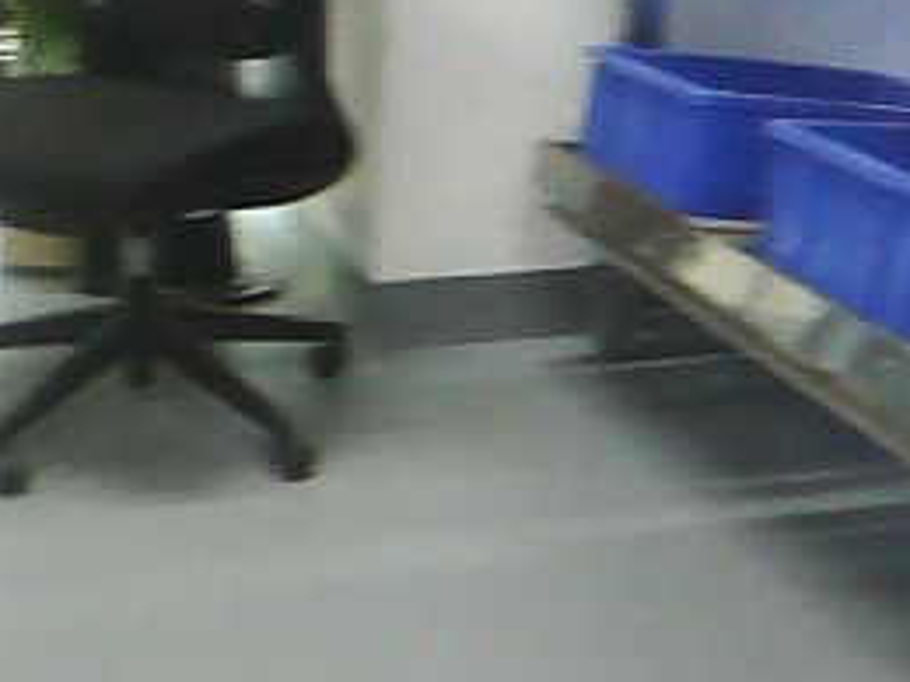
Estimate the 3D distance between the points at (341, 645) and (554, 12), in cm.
117.6
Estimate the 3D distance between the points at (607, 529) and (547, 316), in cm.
65.9
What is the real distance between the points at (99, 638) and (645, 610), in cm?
62.0
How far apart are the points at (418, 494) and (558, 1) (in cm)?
83.4
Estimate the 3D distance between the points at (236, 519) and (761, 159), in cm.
77.8
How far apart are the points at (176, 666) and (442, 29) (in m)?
1.17
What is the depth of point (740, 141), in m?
2.12
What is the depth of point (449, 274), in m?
2.69
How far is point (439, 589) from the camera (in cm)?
204.4
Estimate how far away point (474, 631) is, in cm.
194.4
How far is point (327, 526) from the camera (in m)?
2.19
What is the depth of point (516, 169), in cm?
263.6
